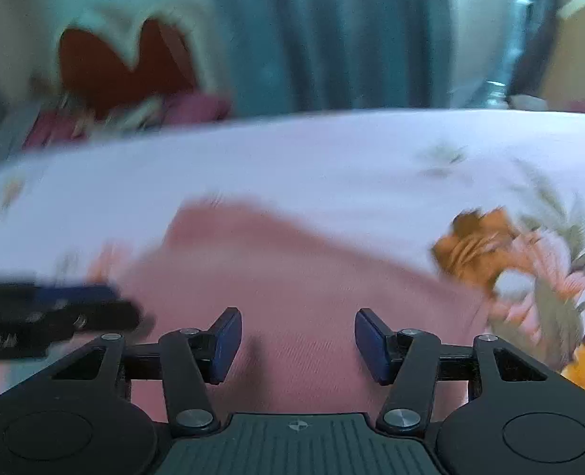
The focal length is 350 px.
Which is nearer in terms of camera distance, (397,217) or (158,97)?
(397,217)

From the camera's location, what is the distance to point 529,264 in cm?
21.9

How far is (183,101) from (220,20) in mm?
415

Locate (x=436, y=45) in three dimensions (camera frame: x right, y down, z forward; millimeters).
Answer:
(469, -627, 958)

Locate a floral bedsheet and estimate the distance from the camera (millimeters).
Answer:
(346, 168), 345 millimeters

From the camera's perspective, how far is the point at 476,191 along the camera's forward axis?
28.3 centimetres

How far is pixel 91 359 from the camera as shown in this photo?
7.5 cm

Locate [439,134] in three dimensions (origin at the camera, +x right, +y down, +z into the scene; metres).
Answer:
(0.163, -0.114, 0.353)

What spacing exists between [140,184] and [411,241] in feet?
1.096

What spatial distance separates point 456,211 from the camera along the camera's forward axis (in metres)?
0.274

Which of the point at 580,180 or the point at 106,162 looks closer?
the point at 580,180

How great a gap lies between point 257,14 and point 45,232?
1092 millimetres

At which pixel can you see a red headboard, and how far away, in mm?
(107, 79), 1503 mm

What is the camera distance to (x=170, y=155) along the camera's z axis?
45.9 centimetres

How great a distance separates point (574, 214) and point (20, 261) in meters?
0.616

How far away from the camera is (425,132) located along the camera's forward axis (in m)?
0.362

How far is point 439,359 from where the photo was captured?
3.21 inches

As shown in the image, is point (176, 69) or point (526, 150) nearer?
point (526, 150)

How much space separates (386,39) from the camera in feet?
3.371
